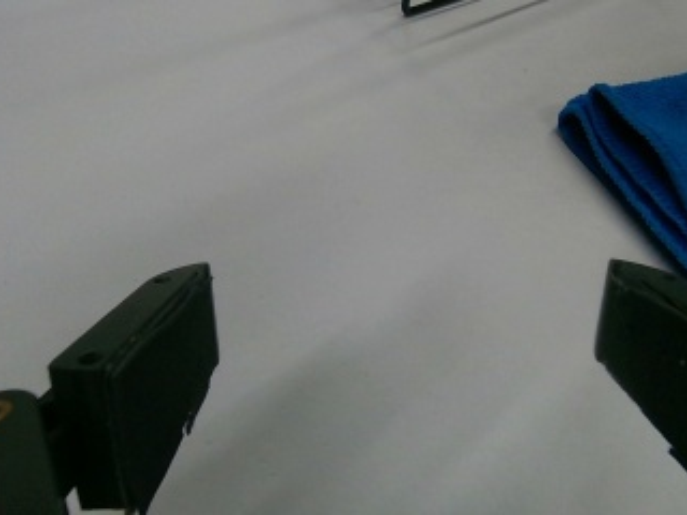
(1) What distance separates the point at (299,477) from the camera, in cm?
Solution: 12
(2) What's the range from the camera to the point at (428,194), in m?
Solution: 0.18
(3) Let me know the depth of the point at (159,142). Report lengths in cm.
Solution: 19
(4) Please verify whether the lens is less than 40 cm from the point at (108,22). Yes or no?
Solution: Yes.
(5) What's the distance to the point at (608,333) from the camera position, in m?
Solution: 0.09
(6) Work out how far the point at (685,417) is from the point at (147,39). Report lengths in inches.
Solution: 10
